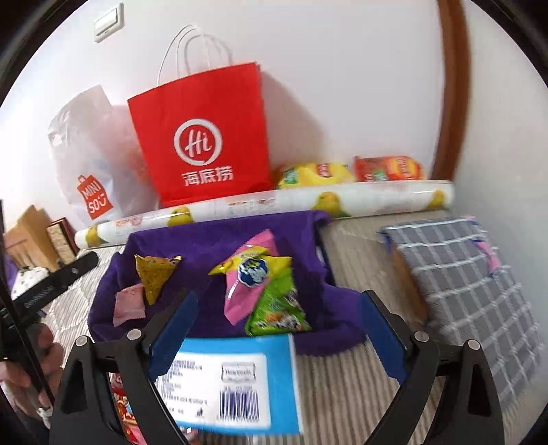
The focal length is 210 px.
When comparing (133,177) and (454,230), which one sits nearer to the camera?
(454,230)

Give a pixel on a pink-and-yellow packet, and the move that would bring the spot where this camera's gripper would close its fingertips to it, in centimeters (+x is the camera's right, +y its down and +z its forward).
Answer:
(246,284), offset (-3.5, 1.8, 9.0)

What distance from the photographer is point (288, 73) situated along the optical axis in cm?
33.0

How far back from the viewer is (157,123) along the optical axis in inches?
10.81

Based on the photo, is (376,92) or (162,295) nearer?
(162,295)

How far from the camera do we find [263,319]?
0.641 ft

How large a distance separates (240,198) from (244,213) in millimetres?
26

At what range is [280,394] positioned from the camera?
0.123 metres

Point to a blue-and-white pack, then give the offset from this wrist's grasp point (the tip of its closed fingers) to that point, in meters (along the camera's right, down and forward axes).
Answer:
[226,380], offset (-0.042, 0.079, 0.003)

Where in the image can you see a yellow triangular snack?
[154,274]

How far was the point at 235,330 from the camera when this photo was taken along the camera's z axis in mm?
222

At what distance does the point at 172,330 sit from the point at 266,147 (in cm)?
31.7

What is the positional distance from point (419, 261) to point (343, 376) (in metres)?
0.169

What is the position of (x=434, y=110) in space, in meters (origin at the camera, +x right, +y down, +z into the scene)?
(0.403, -0.317, 0.362)

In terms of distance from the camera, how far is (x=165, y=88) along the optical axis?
0.782 ft

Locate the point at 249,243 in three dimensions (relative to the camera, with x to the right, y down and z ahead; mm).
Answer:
(-41, 15, 295)

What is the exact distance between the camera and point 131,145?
0.328m

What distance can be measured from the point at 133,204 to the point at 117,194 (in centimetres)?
4.2

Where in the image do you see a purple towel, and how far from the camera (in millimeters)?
(191, 243), 334 millimeters

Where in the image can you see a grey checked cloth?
[462,280]

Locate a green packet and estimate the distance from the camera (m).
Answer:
(277, 311), 0.187 m

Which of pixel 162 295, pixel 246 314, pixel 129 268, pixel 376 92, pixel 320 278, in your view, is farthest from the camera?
pixel 376 92

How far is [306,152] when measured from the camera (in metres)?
0.450
